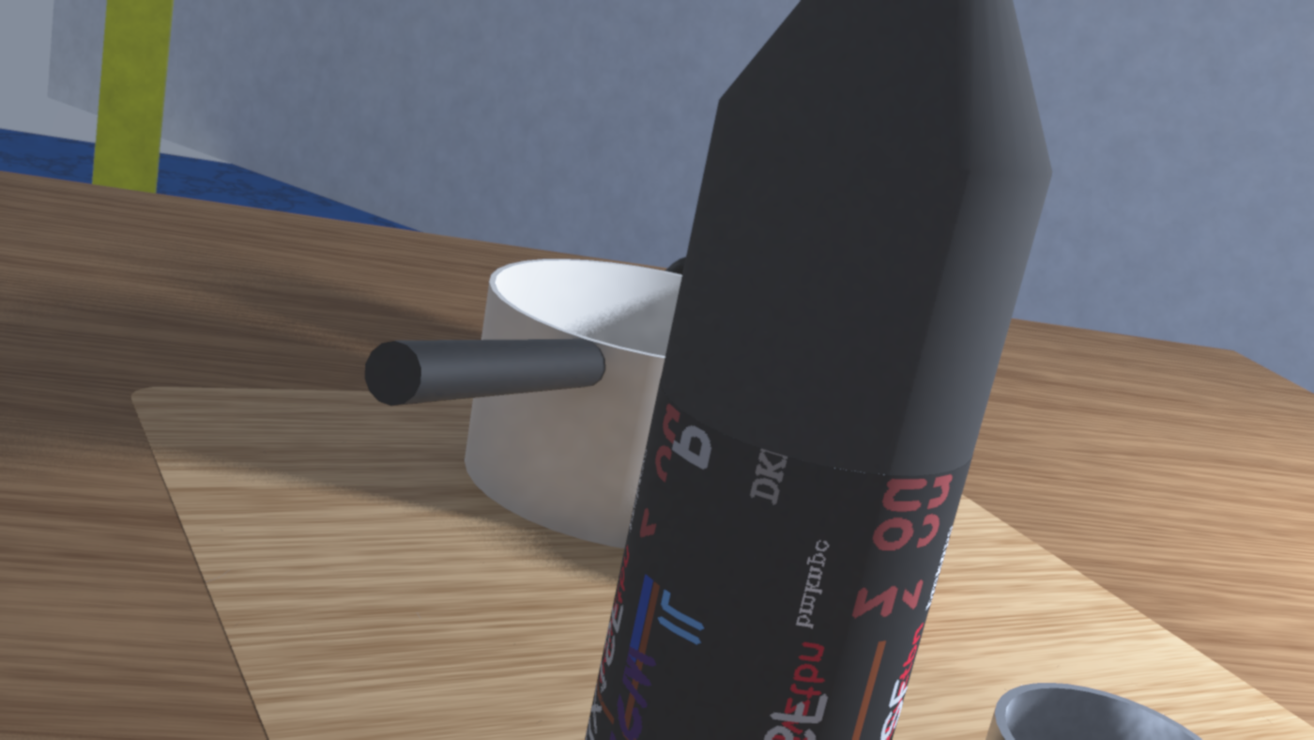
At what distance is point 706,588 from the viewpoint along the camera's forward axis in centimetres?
36.1

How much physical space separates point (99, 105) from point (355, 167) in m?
1.078

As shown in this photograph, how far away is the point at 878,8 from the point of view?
0.331m

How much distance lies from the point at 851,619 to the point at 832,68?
0.139 m

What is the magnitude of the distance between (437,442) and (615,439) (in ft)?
0.443

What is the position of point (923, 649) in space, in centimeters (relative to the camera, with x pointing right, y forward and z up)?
(11.6, 61.1, -12.2)

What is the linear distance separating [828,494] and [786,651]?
0.044m

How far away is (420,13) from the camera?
4322 millimetres

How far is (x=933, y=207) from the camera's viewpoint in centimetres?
32.5

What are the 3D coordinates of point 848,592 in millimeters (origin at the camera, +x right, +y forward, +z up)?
(49, 356, -57)

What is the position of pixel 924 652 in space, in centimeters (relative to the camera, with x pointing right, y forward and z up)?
(11.6, 60.8, -12.3)

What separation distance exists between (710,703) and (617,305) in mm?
433

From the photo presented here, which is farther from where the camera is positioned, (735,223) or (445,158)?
(445,158)

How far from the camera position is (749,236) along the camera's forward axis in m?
0.341

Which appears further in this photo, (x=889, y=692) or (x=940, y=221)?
(x=889, y=692)

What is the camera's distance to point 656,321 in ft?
2.576

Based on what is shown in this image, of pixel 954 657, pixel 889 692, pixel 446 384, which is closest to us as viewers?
pixel 889 692

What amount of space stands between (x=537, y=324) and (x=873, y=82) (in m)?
0.330

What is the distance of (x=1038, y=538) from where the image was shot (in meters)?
0.770

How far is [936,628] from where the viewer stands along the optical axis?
2.077ft

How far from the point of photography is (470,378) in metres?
0.498

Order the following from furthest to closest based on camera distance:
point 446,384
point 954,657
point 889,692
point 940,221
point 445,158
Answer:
point 445,158 > point 954,657 > point 446,384 > point 889,692 > point 940,221
